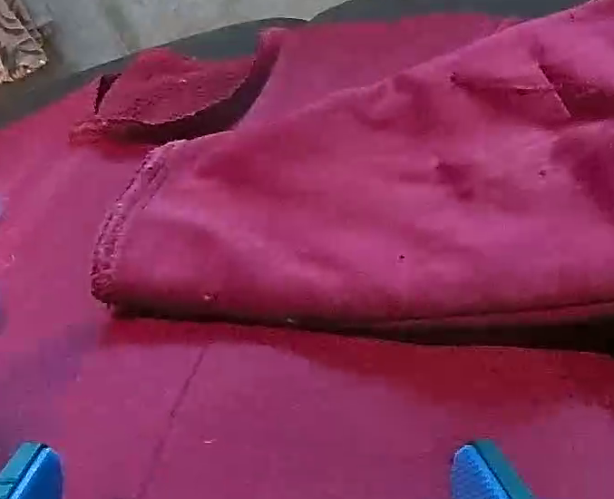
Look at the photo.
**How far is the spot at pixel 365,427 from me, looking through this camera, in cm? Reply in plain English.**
The camera sees the spot at pixel 365,427 at a depth of 12.6 cm.

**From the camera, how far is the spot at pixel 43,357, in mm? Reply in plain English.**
The camera is separated from the spot at pixel 43,357 by 178 mm.

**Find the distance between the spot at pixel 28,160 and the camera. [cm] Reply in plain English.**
The camera sees the spot at pixel 28,160 at a depth of 32.2 cm.

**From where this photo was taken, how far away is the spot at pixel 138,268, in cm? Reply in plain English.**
Relative to the camera, the spot at pixel 138,268 sits at a depth of 17.0 cm.

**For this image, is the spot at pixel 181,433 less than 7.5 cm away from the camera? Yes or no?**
no

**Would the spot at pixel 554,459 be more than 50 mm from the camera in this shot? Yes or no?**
yes

